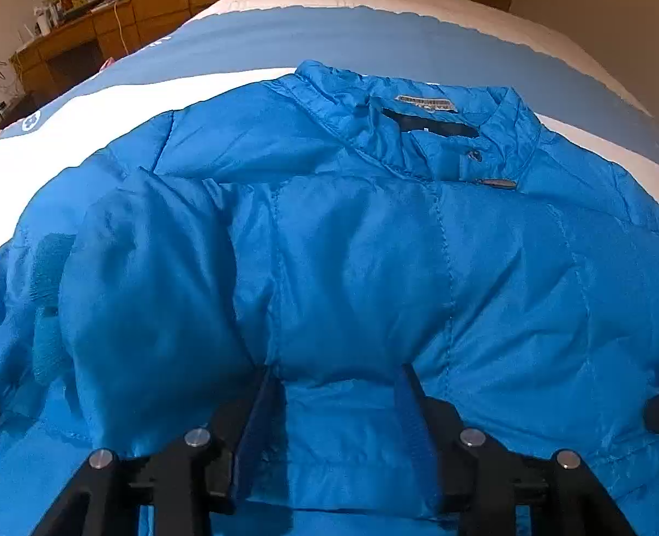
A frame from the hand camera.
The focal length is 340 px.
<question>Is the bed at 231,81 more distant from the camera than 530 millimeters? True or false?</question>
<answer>false</answer>
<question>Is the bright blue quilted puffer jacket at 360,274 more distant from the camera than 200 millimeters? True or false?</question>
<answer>false</answer>
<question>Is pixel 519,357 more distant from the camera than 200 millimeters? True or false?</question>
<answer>false</answer>
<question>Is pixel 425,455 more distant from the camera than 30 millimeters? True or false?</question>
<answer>true</answer>
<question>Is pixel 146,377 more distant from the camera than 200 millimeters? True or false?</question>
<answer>false</answer>
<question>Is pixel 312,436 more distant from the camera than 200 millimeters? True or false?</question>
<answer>false</answer>
